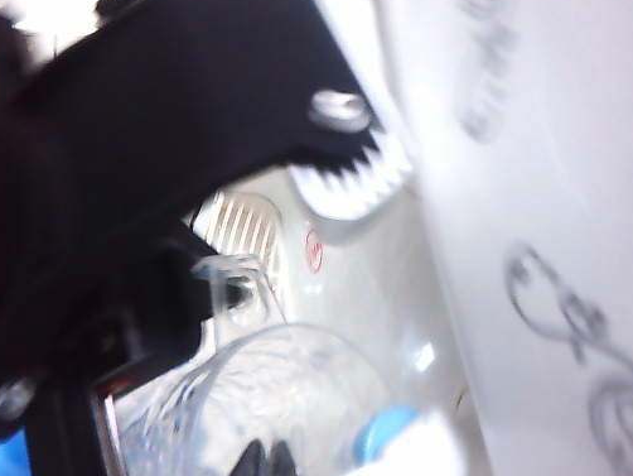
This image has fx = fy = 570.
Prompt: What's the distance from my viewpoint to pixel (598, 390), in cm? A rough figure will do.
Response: 9 cm

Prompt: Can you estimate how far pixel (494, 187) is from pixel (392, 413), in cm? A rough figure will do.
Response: 7 cm

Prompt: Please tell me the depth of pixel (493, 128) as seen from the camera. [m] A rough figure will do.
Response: 0.12 m

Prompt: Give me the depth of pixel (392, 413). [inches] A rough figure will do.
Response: 6 in

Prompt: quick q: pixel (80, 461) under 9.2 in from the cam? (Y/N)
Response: Y

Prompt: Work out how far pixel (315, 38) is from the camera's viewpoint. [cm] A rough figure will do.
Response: 11 cm

